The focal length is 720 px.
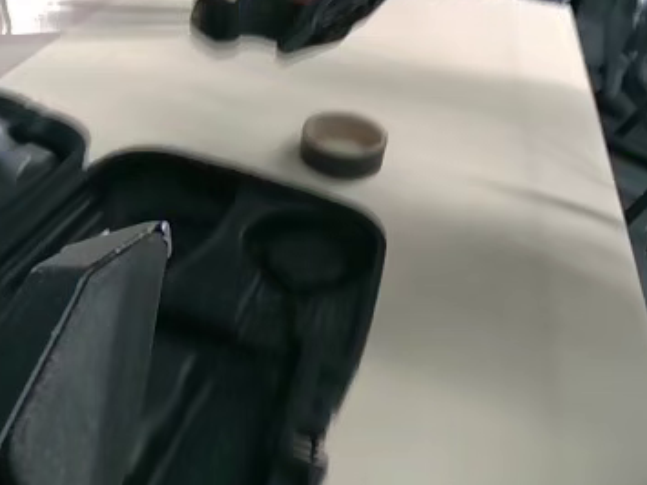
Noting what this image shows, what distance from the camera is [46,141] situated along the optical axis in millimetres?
332

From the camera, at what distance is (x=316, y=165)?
37.8 cm

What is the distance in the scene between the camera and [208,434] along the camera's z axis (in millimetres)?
223

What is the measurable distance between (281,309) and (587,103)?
341 mm

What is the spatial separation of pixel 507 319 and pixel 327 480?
0.117m

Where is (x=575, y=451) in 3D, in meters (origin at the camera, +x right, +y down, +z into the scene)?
(0.090, 0.075, 0.256)

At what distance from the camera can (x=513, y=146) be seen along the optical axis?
1.427ft

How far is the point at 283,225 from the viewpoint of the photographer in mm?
308

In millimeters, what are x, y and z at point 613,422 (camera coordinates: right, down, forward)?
(110, 68, 270)

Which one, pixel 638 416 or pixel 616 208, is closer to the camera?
pixel 638 416

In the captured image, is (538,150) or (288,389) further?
(538,150)

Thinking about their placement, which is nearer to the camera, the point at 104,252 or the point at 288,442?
the point at 104,252

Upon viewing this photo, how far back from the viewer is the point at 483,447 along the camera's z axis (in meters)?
0.251

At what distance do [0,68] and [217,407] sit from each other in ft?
0.934

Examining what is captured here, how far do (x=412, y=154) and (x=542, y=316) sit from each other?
13.4 centimetres

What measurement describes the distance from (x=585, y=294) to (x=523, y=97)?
21.0 cm

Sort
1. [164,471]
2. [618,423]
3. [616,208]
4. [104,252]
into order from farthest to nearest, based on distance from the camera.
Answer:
[616,208] > [618,423] > [164,471] > [104,252]

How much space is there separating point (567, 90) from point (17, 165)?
38.5 centimetres

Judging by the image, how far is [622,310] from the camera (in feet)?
1.065

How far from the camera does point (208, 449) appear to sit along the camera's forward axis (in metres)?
0.219

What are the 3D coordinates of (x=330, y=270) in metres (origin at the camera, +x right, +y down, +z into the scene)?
(0.003, 0.011, 0.292)

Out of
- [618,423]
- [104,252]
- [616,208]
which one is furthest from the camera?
[616,208]

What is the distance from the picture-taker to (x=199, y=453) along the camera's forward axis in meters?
0.218
